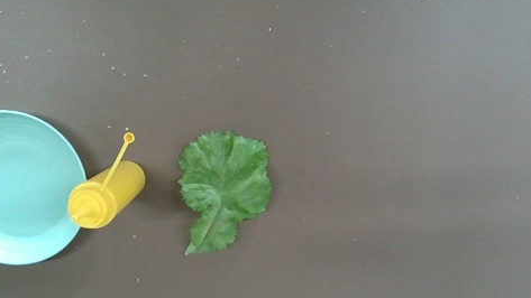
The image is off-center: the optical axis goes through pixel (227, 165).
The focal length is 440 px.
Query: The camera defines the axes x right, y down, z forward. What's the position of the green lettuce leaf relative to it in cm?
Result: (-0.2, 2.5, 54.7)
Query: in camera coordinates (x right, y down, z forward), what is the position of the yellow conical squeeze bottle? use cm.
Result: (-12.2, 3.3, 40.9)
